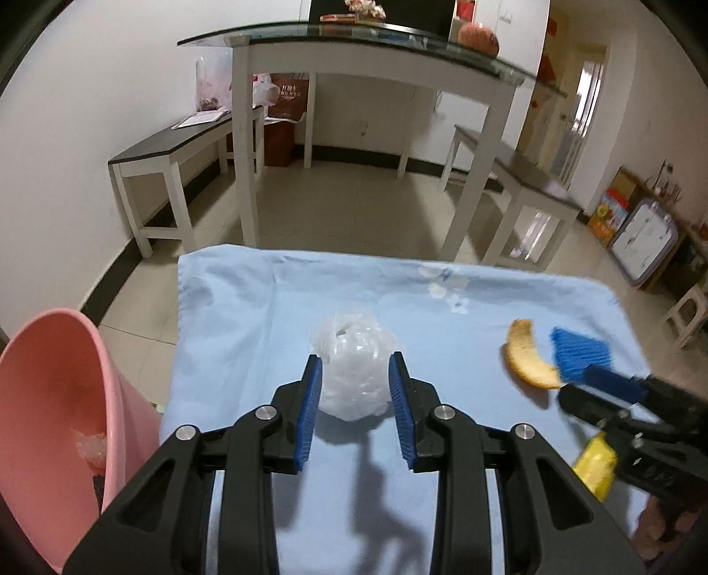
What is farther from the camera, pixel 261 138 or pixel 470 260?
pixel 261 138

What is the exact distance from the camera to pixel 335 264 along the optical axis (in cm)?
22.8

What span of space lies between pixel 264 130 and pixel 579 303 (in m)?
1.67

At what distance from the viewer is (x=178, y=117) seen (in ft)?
2.88

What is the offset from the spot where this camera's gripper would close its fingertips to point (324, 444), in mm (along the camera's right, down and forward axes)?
(-18, 56, 13)

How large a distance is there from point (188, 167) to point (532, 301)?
5.022 feet

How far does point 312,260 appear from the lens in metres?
0.23

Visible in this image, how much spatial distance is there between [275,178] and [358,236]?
27.41 inches

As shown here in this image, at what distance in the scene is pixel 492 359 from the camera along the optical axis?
0.647 ft

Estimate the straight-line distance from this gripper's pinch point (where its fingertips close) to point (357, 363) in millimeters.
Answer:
2

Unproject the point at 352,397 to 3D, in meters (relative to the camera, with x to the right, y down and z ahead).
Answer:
(-0.001, 0.054, 0.132)

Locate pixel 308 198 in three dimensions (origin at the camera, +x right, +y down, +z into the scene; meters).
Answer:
(-0.236, -0.476, 1.315)

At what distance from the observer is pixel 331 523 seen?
11.0cm

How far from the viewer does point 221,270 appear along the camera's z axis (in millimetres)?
208

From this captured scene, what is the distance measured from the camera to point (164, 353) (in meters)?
0.64

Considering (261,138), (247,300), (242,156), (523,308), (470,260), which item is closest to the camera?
(247,300)

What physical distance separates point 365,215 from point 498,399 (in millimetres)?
1175

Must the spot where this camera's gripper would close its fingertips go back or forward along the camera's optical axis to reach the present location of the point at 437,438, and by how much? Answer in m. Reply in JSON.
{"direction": "back", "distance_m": 0.060}

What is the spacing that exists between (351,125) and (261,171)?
634 mm

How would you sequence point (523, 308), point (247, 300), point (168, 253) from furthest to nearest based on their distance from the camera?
1. point (168, 253)
2. point (523, 308)
3. point (247, 300)

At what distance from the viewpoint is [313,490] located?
0.403 feet

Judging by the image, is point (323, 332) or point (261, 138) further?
point (261, 138)

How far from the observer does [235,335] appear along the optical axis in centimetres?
17.9

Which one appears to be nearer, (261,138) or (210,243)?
(210,243)

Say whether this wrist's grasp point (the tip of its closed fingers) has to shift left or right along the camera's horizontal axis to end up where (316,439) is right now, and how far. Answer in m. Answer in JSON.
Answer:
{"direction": "left", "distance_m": 0.023}

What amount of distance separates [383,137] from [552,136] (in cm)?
230.2

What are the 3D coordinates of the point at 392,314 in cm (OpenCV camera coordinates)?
(3.0, 1.8, 21.6)
